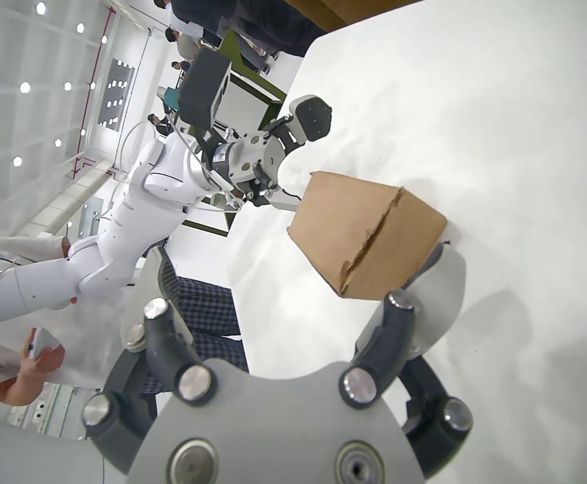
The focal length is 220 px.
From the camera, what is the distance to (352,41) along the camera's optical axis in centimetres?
34.4

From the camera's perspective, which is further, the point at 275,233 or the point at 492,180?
the point at 275,233

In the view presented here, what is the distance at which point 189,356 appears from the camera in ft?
0.217

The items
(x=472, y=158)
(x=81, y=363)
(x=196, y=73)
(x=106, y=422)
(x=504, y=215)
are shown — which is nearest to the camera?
(x=106, y=422)

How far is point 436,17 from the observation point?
0.721 feet

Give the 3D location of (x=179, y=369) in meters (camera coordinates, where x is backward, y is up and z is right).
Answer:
(-0.061, -0.041, -0.032)

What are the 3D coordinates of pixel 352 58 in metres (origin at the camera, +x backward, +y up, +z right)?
(-0.335, 0.270, 0.104)

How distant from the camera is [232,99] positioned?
95.9cm

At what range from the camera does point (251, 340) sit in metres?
0.404

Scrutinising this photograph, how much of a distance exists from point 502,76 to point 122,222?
46.5cm

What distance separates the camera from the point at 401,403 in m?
0.166

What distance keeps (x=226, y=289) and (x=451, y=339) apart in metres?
0.797

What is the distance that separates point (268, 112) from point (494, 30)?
2.964 feet

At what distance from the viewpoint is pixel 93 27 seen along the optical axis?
4.223m

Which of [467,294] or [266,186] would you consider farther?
[266,186]

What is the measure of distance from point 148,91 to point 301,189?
21.601ft

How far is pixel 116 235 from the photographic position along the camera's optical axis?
1.100 feet

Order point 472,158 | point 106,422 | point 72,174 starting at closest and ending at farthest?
1. point 106,422
2. point 472,158
3. point 72,174

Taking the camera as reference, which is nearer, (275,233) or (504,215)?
(504,215)

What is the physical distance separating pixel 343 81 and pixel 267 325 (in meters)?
0.421

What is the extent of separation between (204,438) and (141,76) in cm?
698.7

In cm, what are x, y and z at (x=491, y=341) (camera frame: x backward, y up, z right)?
(-13.0, -7.4, 13.4)

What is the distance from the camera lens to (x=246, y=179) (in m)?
0.255
